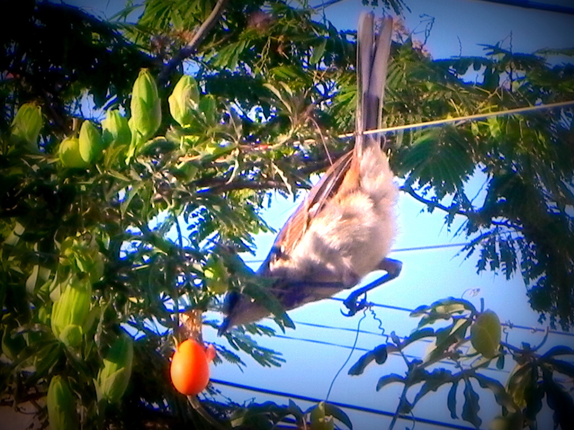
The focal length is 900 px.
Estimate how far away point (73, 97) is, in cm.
77.8
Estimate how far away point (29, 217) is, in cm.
63.9
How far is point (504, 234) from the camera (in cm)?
73.9
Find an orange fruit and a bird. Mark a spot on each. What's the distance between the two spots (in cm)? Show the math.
Orange fruit: at (190, 368), depth ≈ 63.2 cm
Bird: at (338, 210), depth ≈ 75.8 cm
Gap in the image plane ≈ 15.7 cm
Depth gap = 75.8 - 63.2 = 12.6 cm
Total distance = sqrt(gap in the image plane^2 + depth gap^2) = sqrt(15.7^2 + 12.6^2) = 20.1 cm
